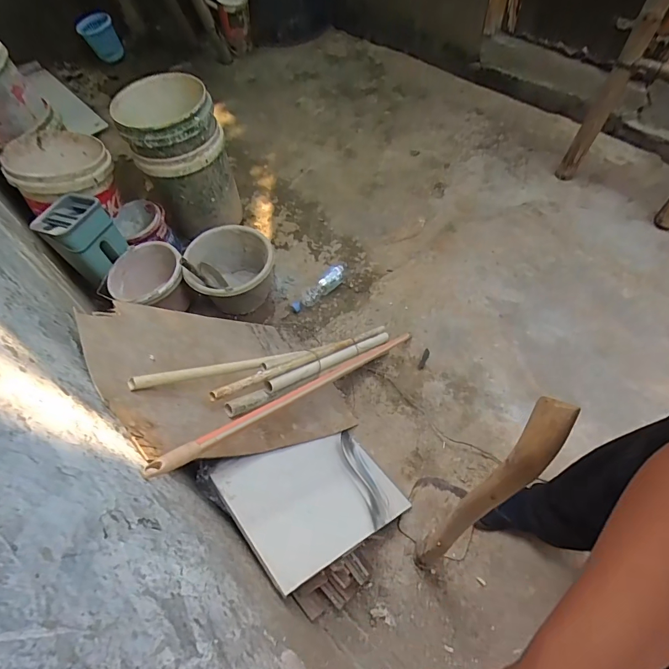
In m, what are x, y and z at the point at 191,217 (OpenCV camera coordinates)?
(-0.561, -0.457, 1.579)

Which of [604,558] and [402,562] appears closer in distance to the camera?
[604,558]

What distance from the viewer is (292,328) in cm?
137.6

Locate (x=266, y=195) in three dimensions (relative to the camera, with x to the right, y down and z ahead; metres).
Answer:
(-0.313, -0.639, 1.861)

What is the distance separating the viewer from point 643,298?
1.41 meters

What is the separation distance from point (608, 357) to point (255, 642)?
1.33m

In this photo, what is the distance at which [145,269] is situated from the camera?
58.04 inches

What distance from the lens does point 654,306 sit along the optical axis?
1.40 metres

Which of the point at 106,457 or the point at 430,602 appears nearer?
the point at 106,457

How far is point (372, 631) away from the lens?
885 millimetres

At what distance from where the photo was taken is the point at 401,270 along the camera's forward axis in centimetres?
153.4

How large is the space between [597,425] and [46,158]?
2134 millimetres

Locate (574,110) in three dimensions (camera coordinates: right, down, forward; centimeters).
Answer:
(123.4, -114.8, 206.1)

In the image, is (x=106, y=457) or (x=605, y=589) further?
(x=106, y=457)

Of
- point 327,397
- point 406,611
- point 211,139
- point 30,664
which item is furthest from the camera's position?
point 211,139

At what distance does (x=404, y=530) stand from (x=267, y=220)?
4.388 feet

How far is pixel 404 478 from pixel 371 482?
12.3cm

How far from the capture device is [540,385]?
1.23 m

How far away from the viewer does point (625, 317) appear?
136.4cm

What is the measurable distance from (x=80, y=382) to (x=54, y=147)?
4.640 ft

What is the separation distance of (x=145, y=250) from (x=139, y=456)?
1099 mm

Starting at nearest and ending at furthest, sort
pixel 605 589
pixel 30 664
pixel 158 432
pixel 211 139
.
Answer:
pixel 30 664 → pixel 605 589 → pixel 158 432 → pixel 211 139

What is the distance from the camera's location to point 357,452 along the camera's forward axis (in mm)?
1096
